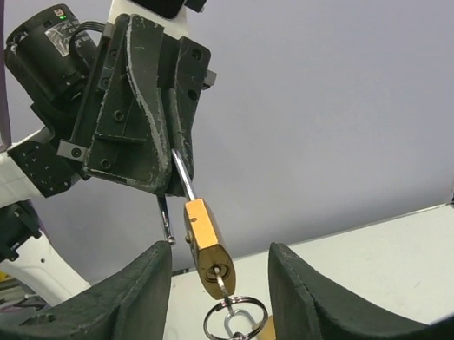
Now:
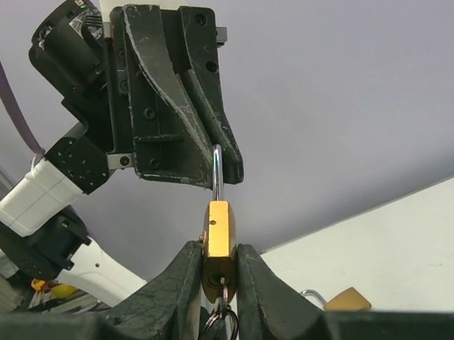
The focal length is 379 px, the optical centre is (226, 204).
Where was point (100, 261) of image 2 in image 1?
[46, 257]
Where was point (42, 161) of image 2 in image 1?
[3, 155]
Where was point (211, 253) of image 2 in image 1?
moved
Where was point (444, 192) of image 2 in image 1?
[372, 234]
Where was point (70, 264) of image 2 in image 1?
[15, 256]
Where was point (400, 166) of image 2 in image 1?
[337, 205]
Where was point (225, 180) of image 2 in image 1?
moved
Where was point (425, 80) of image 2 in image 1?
[369, 133]
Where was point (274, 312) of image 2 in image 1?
on the gripper
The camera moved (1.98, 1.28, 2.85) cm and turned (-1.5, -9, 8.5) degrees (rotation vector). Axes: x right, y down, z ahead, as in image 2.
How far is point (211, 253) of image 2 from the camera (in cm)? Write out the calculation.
Same point in image 1: it moved, so can't triangulate
Estimated depth ≈ 12.7 cm
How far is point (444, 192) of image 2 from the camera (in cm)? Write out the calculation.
Same point in image 1: (372, 234)
Lens distortion: small
Without the rotation = (372, 234) rotated by (1.5, 9, -8.5) degrees = (447, 198)
Disparity in y = 198 - 192 = 6 px, too small to triangulate
Estimated depth ≈ 77.4 cm
